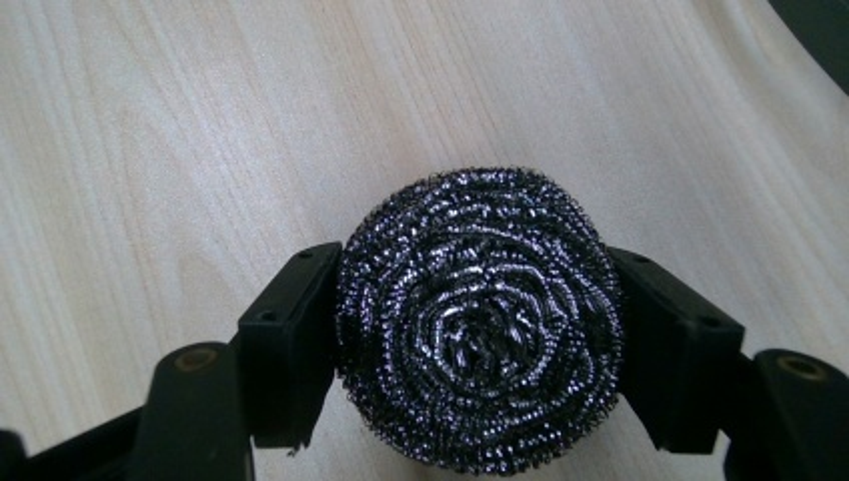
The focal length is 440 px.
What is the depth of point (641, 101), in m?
0.11
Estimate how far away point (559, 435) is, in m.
0.07
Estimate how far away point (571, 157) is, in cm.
11.4
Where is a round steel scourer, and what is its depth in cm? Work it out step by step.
Location: (479, 325)
Opposite edges: (337, 321), (619, 321)
Apparent span = 619 - 337 = 282 px
Actual span ≈ 5.0 cm
Depth = focal length · actual span / apparent span = 440 · 5.0 / 282 = 7.8 cm
